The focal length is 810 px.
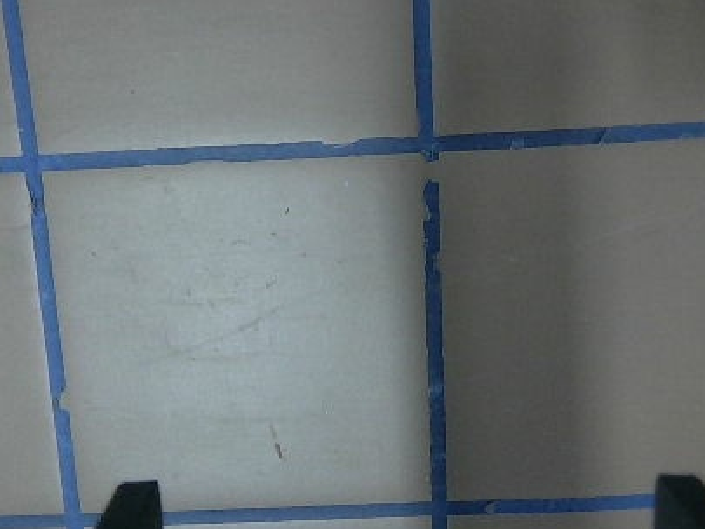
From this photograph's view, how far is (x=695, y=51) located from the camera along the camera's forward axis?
1.522 ft

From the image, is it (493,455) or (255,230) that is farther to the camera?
(493,455)

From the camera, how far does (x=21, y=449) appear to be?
52.9 cm

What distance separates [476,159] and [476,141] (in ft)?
0.034

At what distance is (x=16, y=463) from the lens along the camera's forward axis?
0.532 metres

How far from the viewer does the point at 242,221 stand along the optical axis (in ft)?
1.607

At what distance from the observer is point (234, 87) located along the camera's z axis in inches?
18.47

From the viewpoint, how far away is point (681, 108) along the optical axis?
1.550 feet

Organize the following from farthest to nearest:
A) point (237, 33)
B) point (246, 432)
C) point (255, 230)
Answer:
1. point (246, 432)
2. point (255, 230)
3. point (237, 33)

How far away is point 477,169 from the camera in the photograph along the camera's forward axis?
48.2 cm

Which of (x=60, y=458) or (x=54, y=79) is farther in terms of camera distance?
(x=60, y=458)

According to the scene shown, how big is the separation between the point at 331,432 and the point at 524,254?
0.547 feet

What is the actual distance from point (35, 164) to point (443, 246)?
251 millimetres

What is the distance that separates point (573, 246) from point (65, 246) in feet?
1.020

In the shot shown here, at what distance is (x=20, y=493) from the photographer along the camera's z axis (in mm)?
537

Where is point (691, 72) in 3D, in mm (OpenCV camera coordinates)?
(198, -112, 467)

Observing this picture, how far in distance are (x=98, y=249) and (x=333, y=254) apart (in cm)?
14.5

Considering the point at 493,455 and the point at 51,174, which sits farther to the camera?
the point at 493,455

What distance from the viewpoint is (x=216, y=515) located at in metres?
0.541

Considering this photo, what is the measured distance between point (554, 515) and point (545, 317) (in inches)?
5.34

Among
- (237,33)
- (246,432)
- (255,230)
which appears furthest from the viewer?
(246,432)

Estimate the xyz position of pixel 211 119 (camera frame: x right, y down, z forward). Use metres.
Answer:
(-0.084, -0.086, 0.474)

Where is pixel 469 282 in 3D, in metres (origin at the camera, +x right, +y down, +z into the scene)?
(0.072, 0.011, 0.500)
